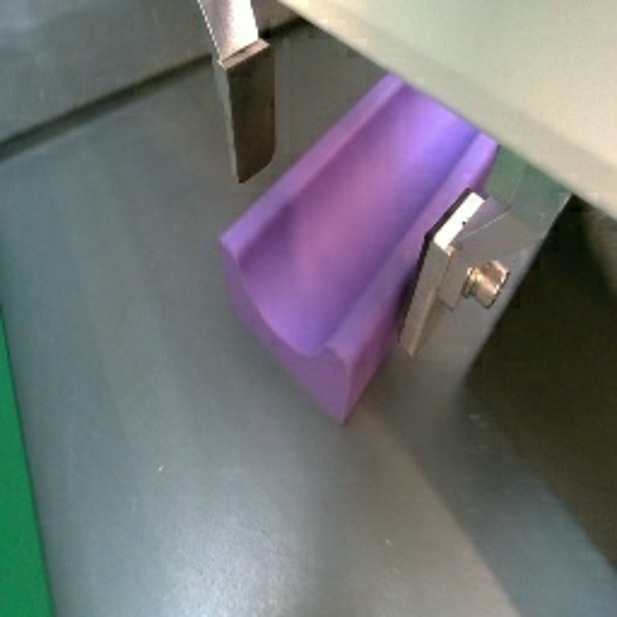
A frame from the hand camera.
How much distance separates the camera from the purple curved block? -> The z-distance from the camera to the purple curved block is 5.9 inches.
